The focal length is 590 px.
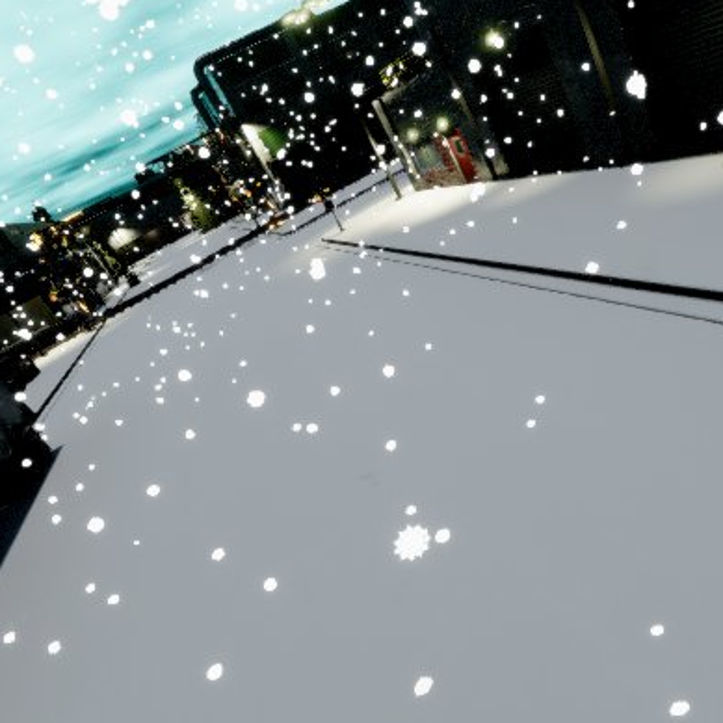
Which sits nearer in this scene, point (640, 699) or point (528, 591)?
point (640, 699)

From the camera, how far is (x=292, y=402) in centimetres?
1378

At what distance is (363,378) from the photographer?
12860 millimetres

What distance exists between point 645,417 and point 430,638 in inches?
143

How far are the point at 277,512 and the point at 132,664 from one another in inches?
106

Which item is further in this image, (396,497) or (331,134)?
(331,134)

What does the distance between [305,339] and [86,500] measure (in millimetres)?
6804

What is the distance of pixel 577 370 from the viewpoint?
8.64m

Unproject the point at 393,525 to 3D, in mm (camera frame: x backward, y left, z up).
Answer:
(-7835, -454, -2135)

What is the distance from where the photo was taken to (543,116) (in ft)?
62.1

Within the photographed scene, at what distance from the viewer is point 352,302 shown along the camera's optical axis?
19.0 meters

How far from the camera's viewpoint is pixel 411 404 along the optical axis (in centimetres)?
1059

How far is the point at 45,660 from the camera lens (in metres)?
9.60

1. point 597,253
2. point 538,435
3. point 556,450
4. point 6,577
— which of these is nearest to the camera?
point 556,450

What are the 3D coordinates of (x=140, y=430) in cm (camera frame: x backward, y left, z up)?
(-1822, 622, -196)

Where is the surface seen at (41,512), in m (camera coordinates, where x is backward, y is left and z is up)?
(-16.13, 7.80, -3.73)

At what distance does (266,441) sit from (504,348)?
526cm

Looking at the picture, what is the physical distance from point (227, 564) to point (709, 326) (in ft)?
25.6

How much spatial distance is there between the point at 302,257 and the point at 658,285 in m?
25.0

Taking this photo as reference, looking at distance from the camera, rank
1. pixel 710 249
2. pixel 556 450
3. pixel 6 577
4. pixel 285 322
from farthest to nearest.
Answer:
pixel 285 322, pixel 6 577, pixel 710 249, pixel 556 450

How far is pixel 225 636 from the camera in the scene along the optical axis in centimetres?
773

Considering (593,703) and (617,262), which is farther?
(617,262)

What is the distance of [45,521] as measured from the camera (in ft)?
50.4
